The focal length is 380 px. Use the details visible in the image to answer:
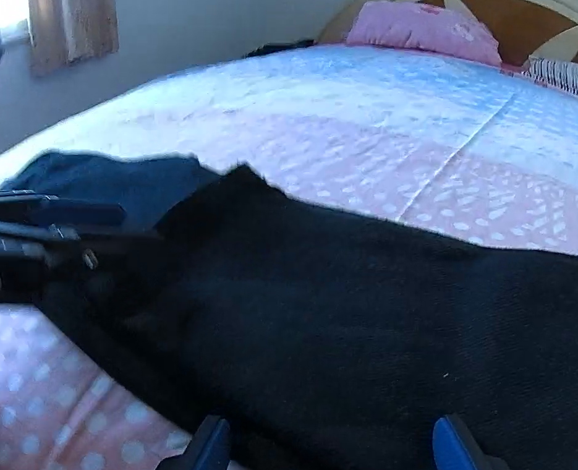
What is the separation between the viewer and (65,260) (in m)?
0.130

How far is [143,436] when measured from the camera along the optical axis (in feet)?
0.411

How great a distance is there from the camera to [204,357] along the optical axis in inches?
5.20

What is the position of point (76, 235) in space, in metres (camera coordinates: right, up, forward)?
(-0.085, 0.004, 0.136)

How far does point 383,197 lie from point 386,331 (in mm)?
153

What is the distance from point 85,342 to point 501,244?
0.792ft

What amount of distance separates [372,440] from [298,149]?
0.966ft

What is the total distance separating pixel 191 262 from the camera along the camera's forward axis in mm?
176

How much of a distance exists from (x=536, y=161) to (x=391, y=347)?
0.353 metres

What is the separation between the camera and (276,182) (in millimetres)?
299

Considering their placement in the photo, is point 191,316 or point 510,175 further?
point 510,175

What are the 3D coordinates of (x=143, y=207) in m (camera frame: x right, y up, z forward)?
(-0.096, 0.022, 0.240)

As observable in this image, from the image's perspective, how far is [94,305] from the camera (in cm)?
16.6

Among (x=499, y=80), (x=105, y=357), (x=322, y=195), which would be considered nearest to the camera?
(x=105, y=357)

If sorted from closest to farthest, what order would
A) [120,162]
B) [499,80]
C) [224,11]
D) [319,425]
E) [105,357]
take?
[319,425] → [105,357] → [120,162] → [499,80] → [224,11]

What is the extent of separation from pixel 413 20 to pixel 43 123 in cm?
144.0

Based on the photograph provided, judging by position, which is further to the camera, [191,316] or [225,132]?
[225,132]

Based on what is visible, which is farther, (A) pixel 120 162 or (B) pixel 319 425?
(A) pixel 120 162

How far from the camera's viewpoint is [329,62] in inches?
36.17

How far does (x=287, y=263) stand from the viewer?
17.2 centimetres

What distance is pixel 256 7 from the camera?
199.0 centimetres

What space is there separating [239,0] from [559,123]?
1.958 metres

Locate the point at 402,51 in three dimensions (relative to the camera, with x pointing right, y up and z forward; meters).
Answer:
(0.373, 0.673, 1.206)
